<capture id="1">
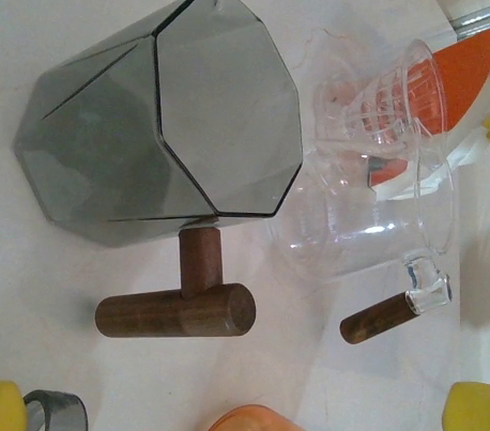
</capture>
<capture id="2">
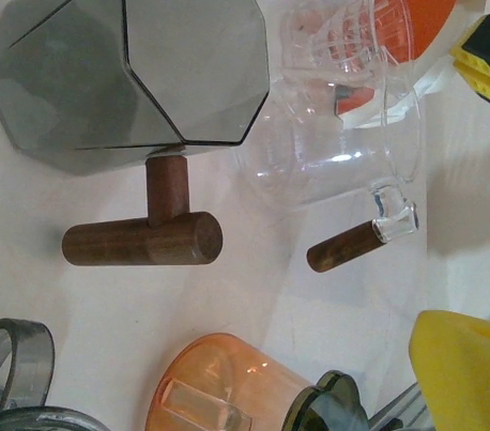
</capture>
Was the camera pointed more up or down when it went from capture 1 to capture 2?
down
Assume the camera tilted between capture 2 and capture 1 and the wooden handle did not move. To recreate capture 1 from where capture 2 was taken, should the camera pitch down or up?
up
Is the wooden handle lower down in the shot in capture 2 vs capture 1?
no
